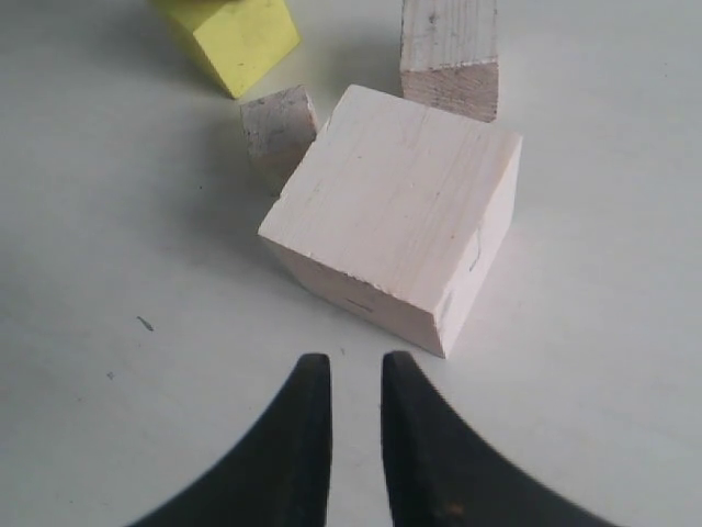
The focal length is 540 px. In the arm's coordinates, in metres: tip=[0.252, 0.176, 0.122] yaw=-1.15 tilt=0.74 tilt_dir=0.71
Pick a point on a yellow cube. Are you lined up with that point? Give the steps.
Yellow cube: pixel (235, 38)
Spot straight below the gripper: (423, 419)
Gap right in the image ≈ -0.104 m
Gap up in the image ≈ 0.218 m
Image right, in the arm's axes = (cos(yaw), sin(yaw)) = (cos(-1.15), sin(-1.15)) = (0.408, -0.913)
Image up, in the arm's axes = (-sin(yaw), cos(yaw)) = (0.913, 0.408)
Move = gap right × image right + gap up × image up = -0.104 × (0.408, -0.913) + 0.218 × (0.913, 0.408) = (0.157, 0.184) m
Target = tip + move = (0.252, 0.176) + (0.157, 0.184) = (0.409, 0.360) m
Distance to move = √(0.157² + 0.184²) = 0.242 m
Lined up (within 0.02 m)? 0.242 ≥ 0.02, so no
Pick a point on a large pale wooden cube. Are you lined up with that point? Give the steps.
Large pale wooden cube: pixel (388, 222)
Spot straight below the gripper: (423, 419)
Gap right in the image ≈ -0.004 m
Gap up in the image ≈ 0.070 m
Image right, in the arm's axes = (cos(yaw), sin(yaw)) = (cos(-1.15), sin(-1.15)) = (0.408, -0.913)
Image up, in the arm's axes = (-sin(yaw), cos(yaw)) = (0.913, 0.408)
Move = gap right × image right + gap up × image up = -0.004 × (0.408, -0.913) + 0.070 × (0.913, 0.408) = (0.062, 0.032) m
Target = tip + move = (0.252, 0.176) + (0.062, 0.032) = (0.314, 0.208) m
Distance to move = √(0.062² + 0.032²) = 0.070 m
Lined up (within 0.02 m)? 0.070 ≥ 0.02, so no
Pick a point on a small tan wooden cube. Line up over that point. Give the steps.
Small tan wooden cube: pixel (279, 121)
Spot straight below the gripper: (423, 419)
Gap right in the image ≈ -0.071 m
Gap up in the image ≈ 0.153 m
Image right, in the arm's axes = (cos(yaw), sin(yaw)) = (cos(-1.15), sin(-1.15)) = (0.408, -0.913)
Image up, in the arm's axes = (-sin(yaw), cos(yaw)) = (0.913, 0.408)
Move = gap right × image right + gap up × image up = -0.071 × (0.408, -0.913) + 0.153 × (0.913, 0.408) = (0.111, 0.127) m
Target = tip + move = (0.252, 0.176) + (0.111, 0.127) = (0.363, 0.303) m
Distance to move = √(0.111² + 0.127²) = 0.169 m
Already lined up (within 0.02 m)? 0.169 ≥ 0.02, so no
